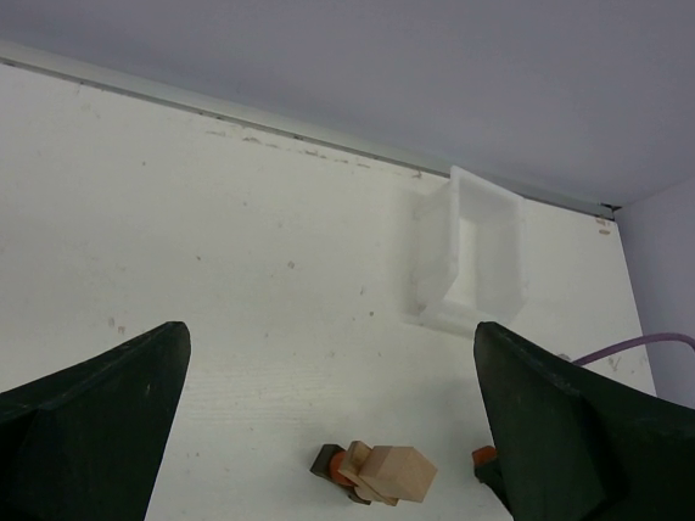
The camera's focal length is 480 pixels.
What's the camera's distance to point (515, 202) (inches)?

about 24.1 in

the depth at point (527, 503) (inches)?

about 4.1 in

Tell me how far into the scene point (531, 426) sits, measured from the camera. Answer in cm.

about 10.1 cm

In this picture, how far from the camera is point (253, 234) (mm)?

about 510 mm

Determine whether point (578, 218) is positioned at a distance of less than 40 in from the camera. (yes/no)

yes

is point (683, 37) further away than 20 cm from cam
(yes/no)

yes

